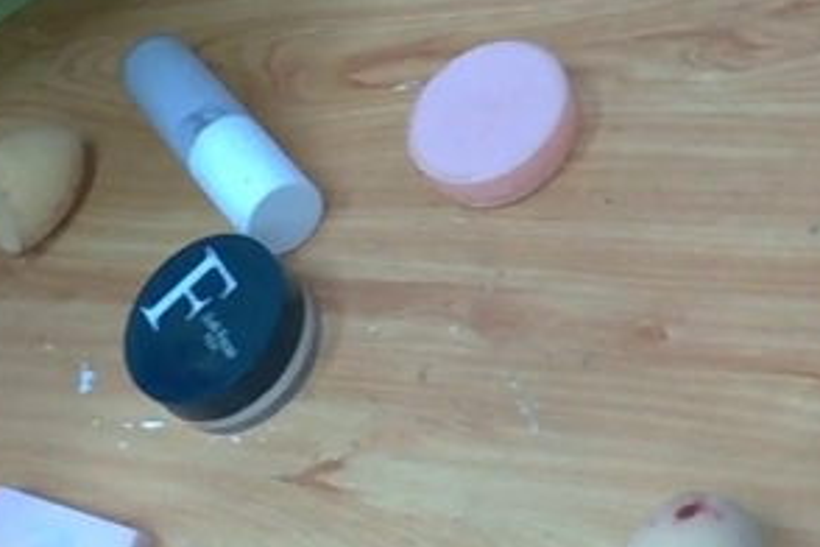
- Given that the white tube won't move, must the pink round disc go left or right to reach it?
A) right
B) left
- B)
- Please say whether the pink round disc is too wide for gripper fingers that open to 5in.
A) Yes
B) No
- B)
